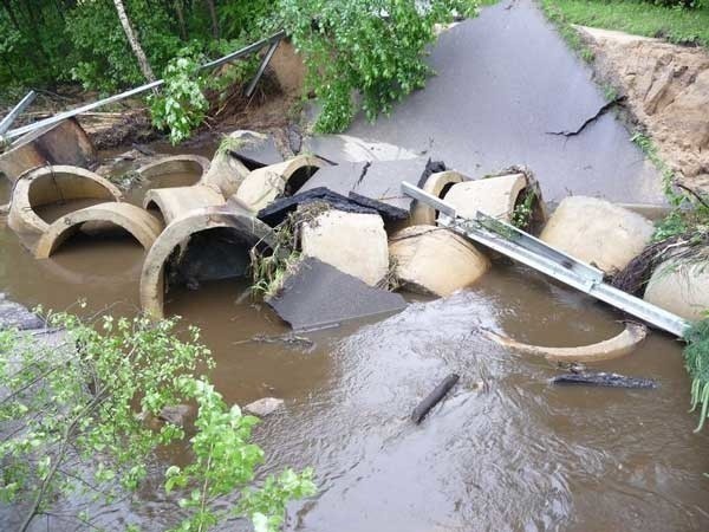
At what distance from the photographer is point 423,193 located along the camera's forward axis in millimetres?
6527

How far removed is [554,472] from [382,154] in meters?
5.92

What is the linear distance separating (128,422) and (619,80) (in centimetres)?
735

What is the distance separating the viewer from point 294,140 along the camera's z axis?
9.40 meters

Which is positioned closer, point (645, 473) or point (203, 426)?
point (203, 426)

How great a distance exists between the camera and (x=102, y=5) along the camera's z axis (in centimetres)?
1202

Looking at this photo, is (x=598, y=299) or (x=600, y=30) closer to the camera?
(x=598, y=299)

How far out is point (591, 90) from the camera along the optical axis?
26.5 ft

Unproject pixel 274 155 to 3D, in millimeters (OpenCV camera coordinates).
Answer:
(-1116, -1546, 8609)

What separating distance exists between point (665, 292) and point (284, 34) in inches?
290

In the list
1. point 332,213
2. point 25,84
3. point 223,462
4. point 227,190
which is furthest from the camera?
point 25,84

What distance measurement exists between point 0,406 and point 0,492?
1.40 feet

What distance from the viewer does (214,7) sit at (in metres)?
12.2

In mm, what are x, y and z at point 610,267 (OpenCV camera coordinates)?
(2473, 17, 5945)

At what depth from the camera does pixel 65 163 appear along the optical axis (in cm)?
962

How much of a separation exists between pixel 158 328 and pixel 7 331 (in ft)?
2.64

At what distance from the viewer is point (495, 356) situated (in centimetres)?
504

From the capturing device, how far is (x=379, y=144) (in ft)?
29.9

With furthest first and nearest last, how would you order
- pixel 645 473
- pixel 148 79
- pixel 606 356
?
pixel 148 79 > pixel 606 356 > pixel 645 473

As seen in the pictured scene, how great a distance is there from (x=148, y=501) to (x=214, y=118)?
8858mm

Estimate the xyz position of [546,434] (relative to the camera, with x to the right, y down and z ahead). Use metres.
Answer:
(1.31, 1.15, 4.20)

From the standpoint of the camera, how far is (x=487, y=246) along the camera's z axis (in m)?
6.39

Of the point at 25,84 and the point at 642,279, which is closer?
the point at 642,279
